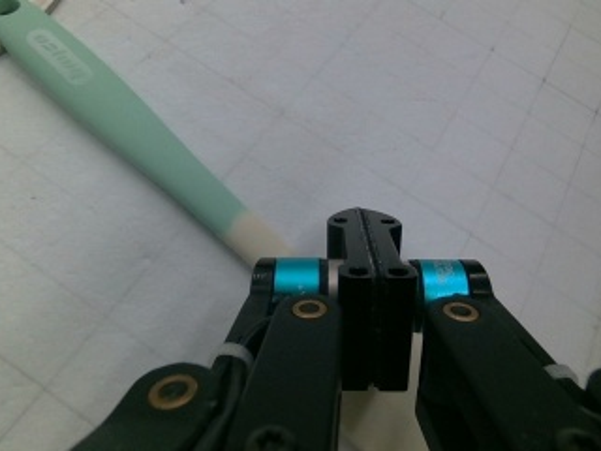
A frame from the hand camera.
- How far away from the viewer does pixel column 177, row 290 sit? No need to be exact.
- about 4 inches
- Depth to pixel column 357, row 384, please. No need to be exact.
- about 3 inches
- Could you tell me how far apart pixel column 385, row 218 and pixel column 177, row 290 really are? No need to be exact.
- about 2 inches
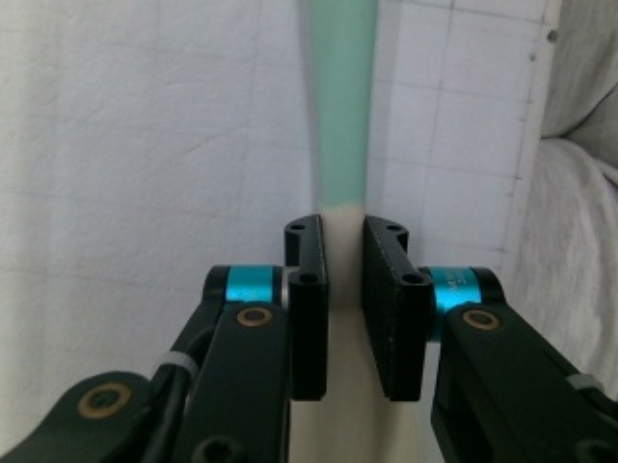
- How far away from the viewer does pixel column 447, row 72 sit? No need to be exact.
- about 4 inches
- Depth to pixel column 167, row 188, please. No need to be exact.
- about 4 inches
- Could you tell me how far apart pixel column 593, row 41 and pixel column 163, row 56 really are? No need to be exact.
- about 8 inches
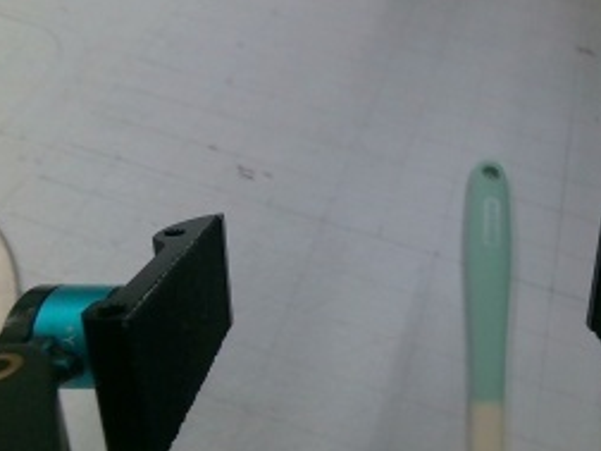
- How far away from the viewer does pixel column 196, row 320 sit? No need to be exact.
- about 4 inches
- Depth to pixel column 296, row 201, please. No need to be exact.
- about 9 inches
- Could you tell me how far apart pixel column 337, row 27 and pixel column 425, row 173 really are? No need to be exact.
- about 4 inches
